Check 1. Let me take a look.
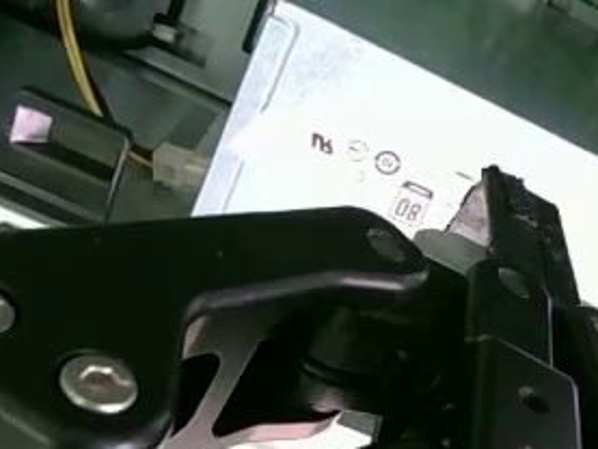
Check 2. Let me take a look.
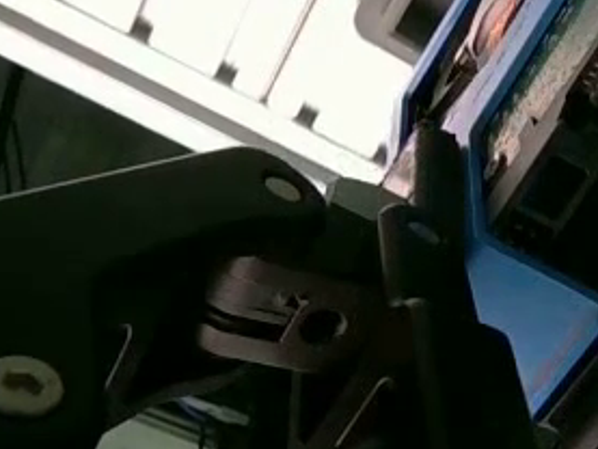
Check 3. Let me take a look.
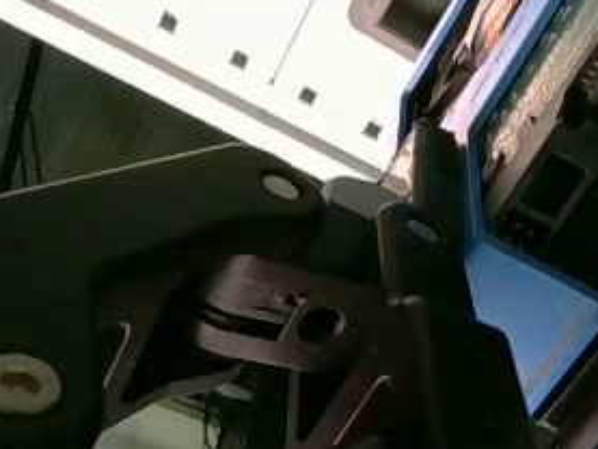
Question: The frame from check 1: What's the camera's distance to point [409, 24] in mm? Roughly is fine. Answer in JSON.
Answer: {"result_mm": 231}

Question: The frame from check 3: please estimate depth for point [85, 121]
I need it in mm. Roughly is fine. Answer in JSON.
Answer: {"result_mm": 1417}

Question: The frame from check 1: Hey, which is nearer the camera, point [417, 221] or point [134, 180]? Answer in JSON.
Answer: {"result": "point [417, 221]"}

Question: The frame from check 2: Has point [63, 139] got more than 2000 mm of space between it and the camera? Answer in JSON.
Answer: {"result": false}

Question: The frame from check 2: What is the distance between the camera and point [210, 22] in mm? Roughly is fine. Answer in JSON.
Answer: {"result_mm": 389}

